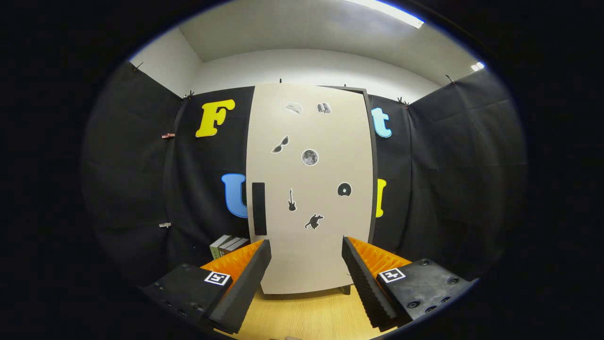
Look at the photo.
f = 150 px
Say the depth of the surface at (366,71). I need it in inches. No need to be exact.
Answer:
40
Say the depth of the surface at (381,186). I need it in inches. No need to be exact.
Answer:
39
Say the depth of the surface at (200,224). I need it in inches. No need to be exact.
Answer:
30
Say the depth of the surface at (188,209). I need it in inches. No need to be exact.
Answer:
30
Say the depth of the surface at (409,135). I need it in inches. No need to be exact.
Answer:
40
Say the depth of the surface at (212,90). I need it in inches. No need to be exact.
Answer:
33
